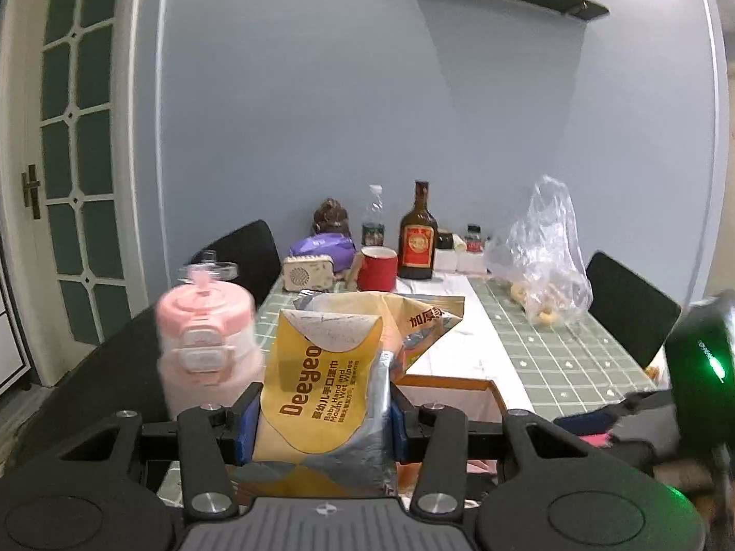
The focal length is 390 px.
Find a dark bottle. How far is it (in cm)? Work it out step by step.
Position in the image: (420, 227)
Edge pixels: (415, 279), (422, 181)
Size in pixels = √((422 − 415)² + (279 − 181)²) = 98 px
True size ≈ 25.1 cm
Depth = focal length × true size / size in pixels = 390 × 25.1 / 98 = 99.9 cm
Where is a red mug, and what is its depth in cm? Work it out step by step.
Position in the image: (379, 265)
Edge pixels: (360, 267), (396, 270)
Size in pixels = √((396 − 360)² + (270 − 267)²) = 36 px
True size ≈ 8.3 cm
Depth = focal length × true size / size in pixels = 390 × 8.3 / 36 = 89.9 cm
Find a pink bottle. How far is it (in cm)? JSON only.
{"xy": [210, 358], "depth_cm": 23.0}
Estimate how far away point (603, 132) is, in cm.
90.6
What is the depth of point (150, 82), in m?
0.994
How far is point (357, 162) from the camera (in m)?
1.046
